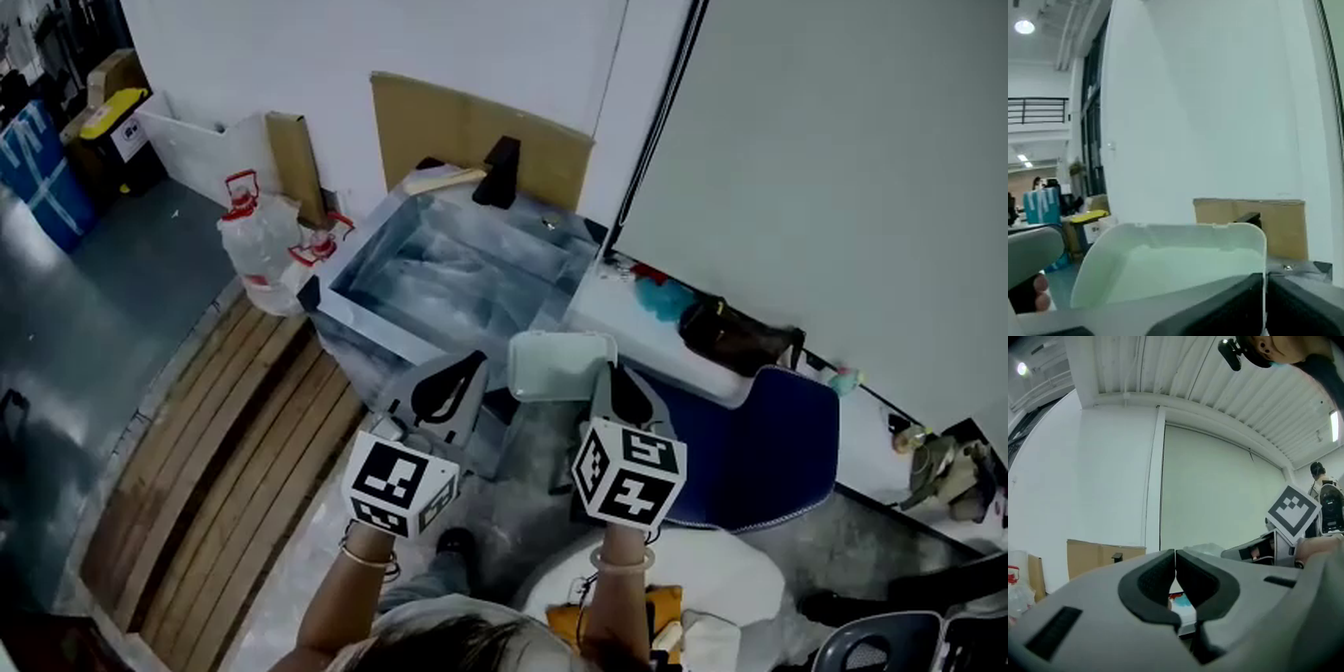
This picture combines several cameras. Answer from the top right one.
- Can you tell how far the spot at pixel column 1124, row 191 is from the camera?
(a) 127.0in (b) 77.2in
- (b)
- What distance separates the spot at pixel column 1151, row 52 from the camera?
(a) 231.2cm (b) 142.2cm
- (b)
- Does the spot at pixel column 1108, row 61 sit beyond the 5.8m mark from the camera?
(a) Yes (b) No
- (b)
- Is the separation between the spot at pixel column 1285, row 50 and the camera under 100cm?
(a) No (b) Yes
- (b)
